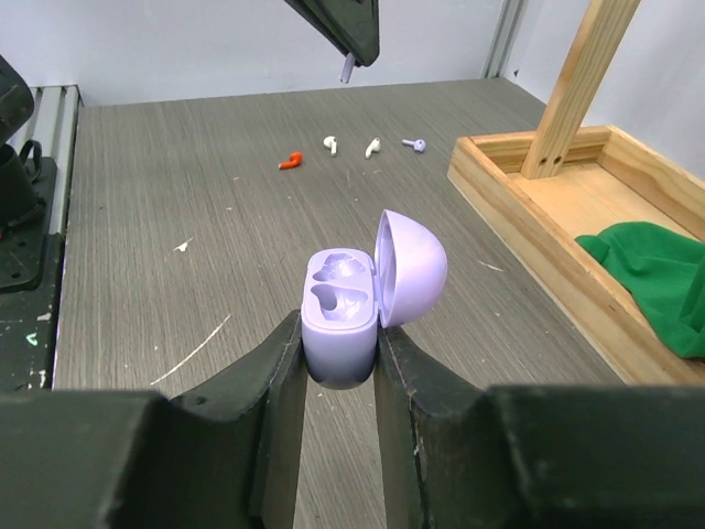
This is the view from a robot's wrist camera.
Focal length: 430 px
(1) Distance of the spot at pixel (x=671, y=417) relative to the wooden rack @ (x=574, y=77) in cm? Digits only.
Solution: 50.6
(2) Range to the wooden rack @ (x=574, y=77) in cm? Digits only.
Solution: 44.3
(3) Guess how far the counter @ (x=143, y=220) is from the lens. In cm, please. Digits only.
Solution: 42.0
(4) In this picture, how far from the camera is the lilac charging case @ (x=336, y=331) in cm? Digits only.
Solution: 10.7
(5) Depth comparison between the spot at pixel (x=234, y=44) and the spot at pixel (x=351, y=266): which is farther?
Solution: spot at pixel (x=234, y=44)
